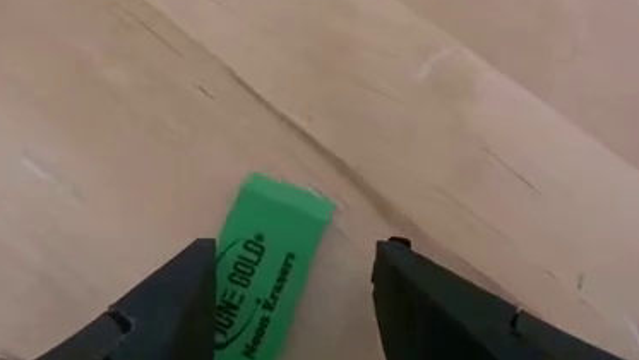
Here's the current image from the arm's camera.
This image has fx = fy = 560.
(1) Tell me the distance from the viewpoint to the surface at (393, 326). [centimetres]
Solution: approximately 9.9 cm
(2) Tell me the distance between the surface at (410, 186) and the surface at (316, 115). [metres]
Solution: approximately 0.027 m
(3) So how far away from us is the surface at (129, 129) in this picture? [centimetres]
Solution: approximately 12.8 cm
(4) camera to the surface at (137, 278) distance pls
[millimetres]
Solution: approximately 115 mm
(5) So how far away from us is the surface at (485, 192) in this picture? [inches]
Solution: approximately 5.1 in
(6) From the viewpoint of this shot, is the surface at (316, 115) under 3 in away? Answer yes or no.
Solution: no
